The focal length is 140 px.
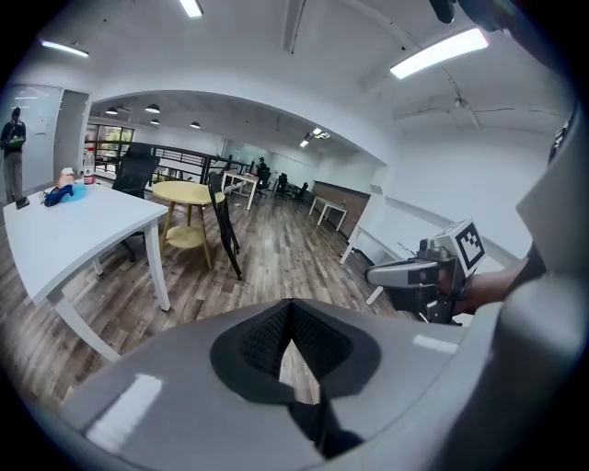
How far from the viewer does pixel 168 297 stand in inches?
31.46

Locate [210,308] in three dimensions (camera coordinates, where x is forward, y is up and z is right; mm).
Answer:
(898, -595, -622)

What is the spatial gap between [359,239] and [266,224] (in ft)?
7.212

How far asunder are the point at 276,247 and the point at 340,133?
2.379 metres

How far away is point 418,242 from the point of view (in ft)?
6.051

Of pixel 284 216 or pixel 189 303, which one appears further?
pixel 284 216

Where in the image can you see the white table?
(74, 225)

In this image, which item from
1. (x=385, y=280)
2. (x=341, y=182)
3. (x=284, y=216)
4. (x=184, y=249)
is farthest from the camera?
(x=341, y=182)

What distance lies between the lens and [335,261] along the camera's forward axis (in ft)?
7.779

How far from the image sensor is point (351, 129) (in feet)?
7.212

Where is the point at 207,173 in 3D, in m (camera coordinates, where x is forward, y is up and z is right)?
(2.377, 1.148, -1.647)

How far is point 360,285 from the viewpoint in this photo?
6.314ft

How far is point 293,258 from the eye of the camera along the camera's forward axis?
78.25 inches

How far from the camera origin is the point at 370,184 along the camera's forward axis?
295.6 cm

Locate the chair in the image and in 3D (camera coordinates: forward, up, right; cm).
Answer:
[224,225], at (100.4, 4.4, -51.5)

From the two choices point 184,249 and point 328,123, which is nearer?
point 184,249

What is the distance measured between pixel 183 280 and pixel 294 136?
22.717 feet

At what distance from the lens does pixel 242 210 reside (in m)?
3.088

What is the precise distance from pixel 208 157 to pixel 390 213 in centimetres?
379.8
